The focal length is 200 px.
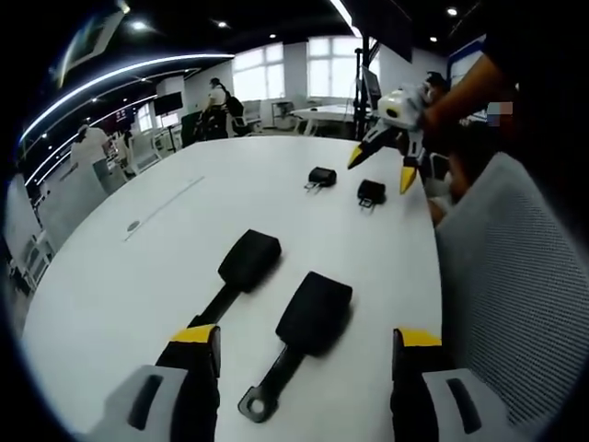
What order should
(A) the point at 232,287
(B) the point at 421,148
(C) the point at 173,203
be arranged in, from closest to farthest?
(A) the point at 232,287
(B) the point at 421,148
(C) the point at 173,203

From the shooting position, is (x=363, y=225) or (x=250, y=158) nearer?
(x=363, y=225)

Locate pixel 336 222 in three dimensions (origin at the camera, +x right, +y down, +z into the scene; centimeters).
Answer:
(5.0, -2.1, 30.1)

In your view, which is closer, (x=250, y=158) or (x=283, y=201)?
(x=283, y=201)

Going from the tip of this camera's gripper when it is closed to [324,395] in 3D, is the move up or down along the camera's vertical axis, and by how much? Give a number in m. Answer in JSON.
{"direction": "down", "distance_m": 0.079}

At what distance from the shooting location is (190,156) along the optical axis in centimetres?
73.5

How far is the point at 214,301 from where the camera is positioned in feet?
0.630

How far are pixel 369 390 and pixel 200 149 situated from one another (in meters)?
1.055

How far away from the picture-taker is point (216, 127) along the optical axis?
8.200ft

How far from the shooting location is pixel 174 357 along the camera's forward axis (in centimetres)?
6.2

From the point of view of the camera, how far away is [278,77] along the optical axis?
328.9cm

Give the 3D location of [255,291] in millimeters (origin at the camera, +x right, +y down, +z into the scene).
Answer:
(-56, 64, 212)

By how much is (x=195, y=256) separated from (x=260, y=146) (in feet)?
1.815

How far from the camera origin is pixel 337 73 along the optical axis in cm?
287.7

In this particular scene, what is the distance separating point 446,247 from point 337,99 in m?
4.091

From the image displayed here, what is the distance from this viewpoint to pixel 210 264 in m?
0.245

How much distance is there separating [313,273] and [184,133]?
309.4 cm

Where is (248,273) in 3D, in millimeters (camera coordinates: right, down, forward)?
(-60, 42, 203)

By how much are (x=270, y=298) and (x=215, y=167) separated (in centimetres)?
50.8

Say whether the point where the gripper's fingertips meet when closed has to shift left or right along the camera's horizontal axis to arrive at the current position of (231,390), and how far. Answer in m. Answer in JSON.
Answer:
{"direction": "left", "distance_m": 0.070}

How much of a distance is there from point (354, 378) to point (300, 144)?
0.700 m

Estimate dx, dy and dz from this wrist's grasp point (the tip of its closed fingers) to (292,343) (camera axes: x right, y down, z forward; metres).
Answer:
(-0.014, 0.033, 0.033)

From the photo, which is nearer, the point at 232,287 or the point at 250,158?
the point at 232,287

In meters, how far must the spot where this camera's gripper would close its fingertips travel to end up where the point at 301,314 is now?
0.047

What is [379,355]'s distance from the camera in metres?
0.148

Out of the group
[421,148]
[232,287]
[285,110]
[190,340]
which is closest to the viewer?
[190,340]

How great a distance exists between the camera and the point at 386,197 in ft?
1.158
